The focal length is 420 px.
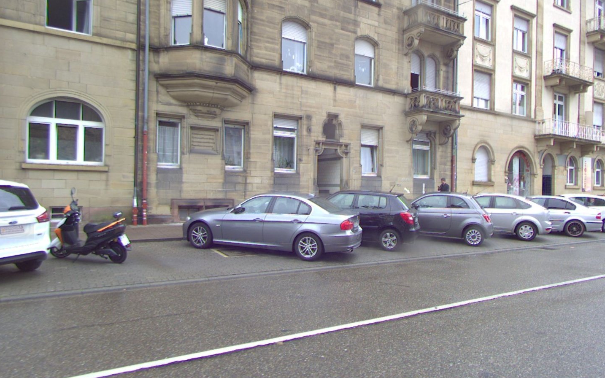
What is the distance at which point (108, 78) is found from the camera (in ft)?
41.6

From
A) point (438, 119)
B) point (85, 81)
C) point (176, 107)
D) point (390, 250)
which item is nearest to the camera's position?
point (390, 250)

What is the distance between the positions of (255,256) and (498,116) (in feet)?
62.1

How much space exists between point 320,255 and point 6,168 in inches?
351

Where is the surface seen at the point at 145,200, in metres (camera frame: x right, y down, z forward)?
(-5.00, 0.34, 13.26)

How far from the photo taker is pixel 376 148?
729 inches

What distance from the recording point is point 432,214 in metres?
12.7

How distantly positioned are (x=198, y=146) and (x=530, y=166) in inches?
793

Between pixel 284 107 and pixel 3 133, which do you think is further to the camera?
pixel 284 107

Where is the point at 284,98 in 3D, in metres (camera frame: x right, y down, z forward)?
(-0.68, -3.33, 15.84)

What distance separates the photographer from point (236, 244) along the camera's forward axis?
10410mm

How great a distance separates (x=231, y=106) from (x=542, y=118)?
62.6 feet

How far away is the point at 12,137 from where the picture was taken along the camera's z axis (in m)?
11.4

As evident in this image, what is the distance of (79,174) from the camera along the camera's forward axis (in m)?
12.3

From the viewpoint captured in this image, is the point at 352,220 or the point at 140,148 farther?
the point at 140,148

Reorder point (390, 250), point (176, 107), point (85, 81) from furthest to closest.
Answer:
point (176, 107) > point (85, 81) > point (390, 250)

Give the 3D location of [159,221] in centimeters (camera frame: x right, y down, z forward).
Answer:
(-455, 99, 1324)

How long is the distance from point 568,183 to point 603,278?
22.8m

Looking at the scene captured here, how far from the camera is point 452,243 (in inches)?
473

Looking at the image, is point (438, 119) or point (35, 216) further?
point (438, 119)

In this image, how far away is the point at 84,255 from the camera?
8355mm

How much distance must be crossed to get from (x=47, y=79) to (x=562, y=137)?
27265 mm

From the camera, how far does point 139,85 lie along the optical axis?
42.8 feet
